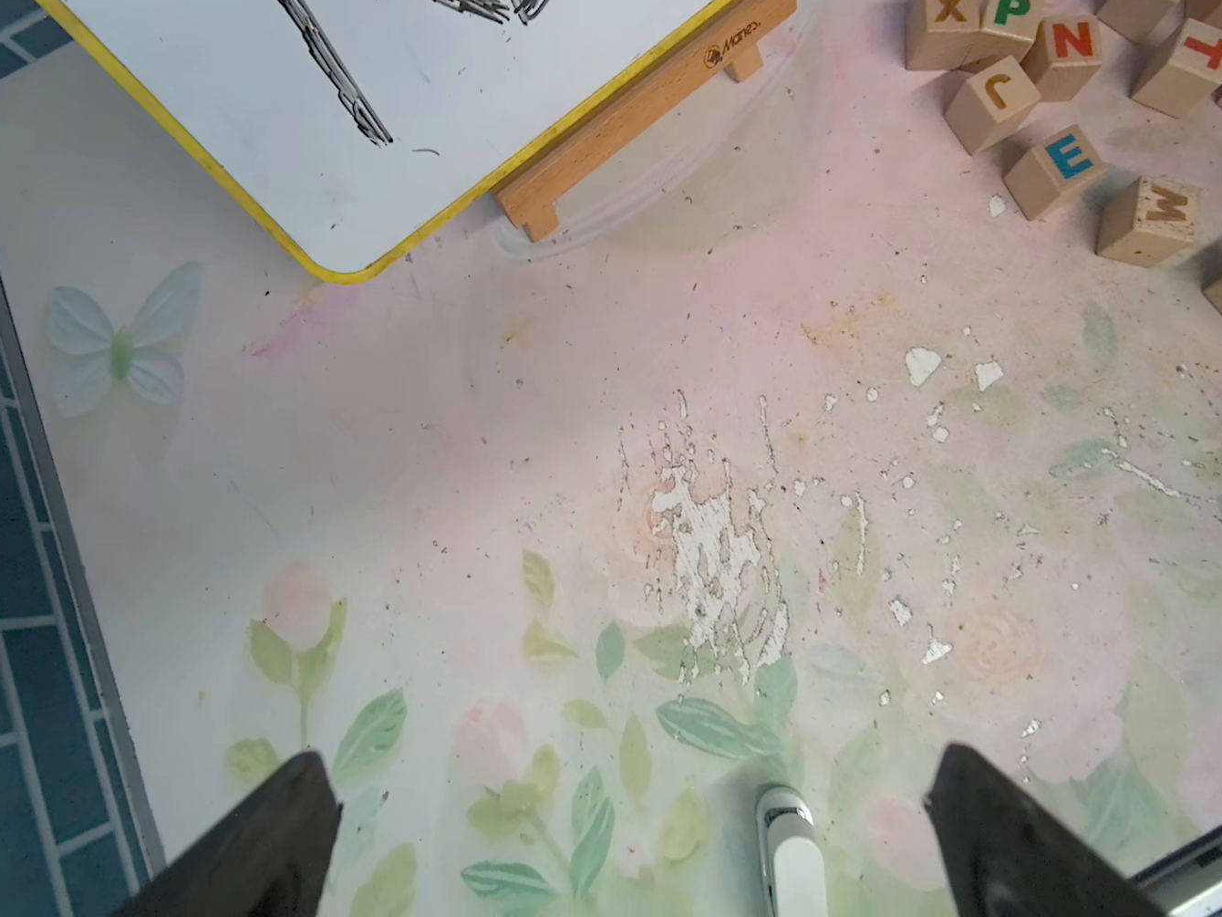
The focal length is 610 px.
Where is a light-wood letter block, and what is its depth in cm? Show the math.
Location: (993, 101)
Edge pixels: (972, 77), (1010, 133)
Apparent span = √((1010 - 972)² + (133 - 77)²) = 68 px
True span ≈ 3.6 cm
Depth = focal length · true span / apparent span = 610 · 3.6 / 68 = 32.3 cm
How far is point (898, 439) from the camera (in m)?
0.334
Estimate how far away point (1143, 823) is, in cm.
29.5
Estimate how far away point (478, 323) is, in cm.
36.5
